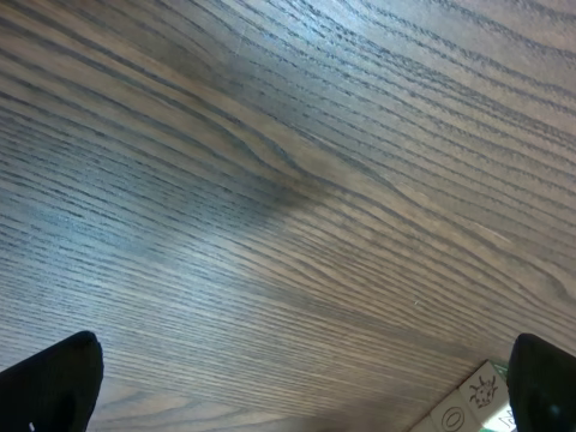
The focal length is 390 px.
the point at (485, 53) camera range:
0.150 m
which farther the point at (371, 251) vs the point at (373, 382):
The point at (373, 382)
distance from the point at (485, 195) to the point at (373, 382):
0.137 m
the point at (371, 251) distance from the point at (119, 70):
0.131 m
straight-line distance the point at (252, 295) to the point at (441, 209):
0.100 m
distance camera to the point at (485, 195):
0.185 m
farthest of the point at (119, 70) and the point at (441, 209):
The point at (441, 209)
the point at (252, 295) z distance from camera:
0.190 m
